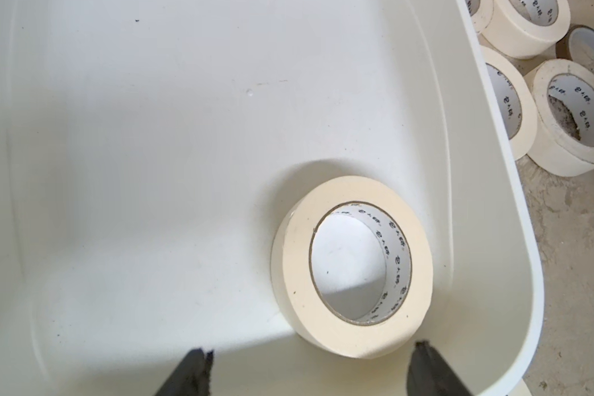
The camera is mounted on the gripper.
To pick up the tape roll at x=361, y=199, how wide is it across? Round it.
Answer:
That'd be about 12cm.
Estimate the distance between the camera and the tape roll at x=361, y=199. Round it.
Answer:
I'd say 29cm.
